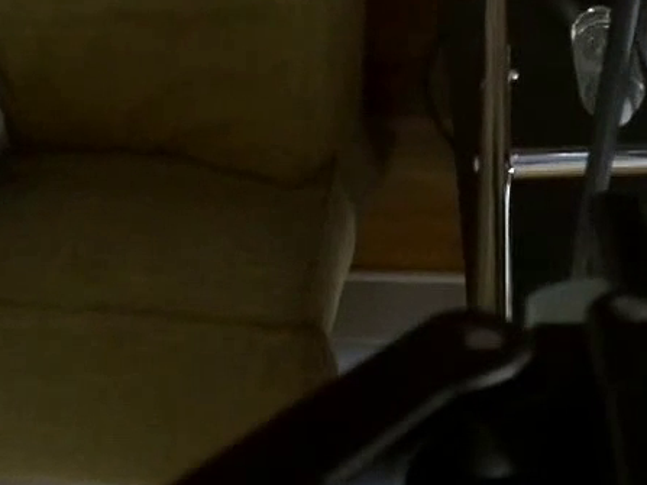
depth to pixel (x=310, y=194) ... 4 ft
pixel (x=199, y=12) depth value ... 4 ft
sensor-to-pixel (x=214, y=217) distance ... 4 ft
